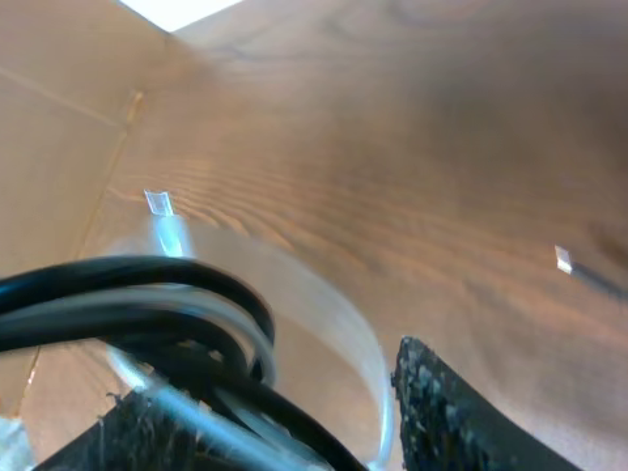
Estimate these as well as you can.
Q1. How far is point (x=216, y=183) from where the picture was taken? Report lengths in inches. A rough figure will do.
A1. About 21 in.

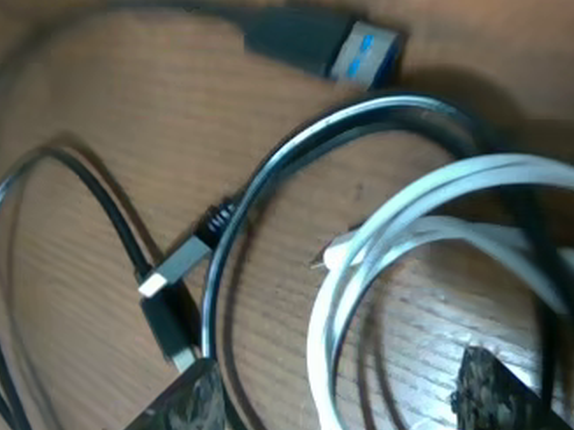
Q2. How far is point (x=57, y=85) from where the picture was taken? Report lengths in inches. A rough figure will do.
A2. About 9 in.

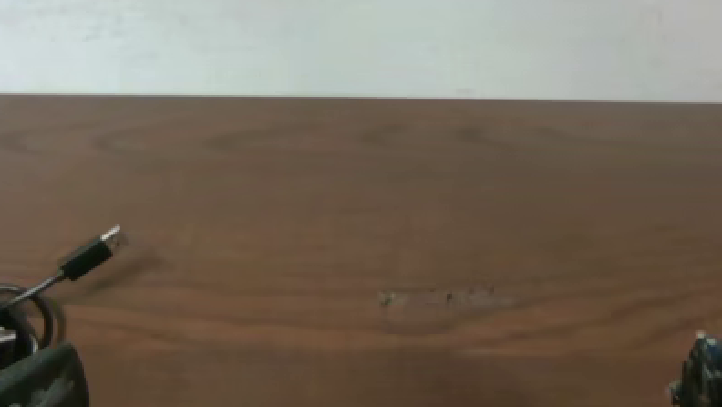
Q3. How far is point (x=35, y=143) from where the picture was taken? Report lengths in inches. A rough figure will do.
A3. About 21 in.

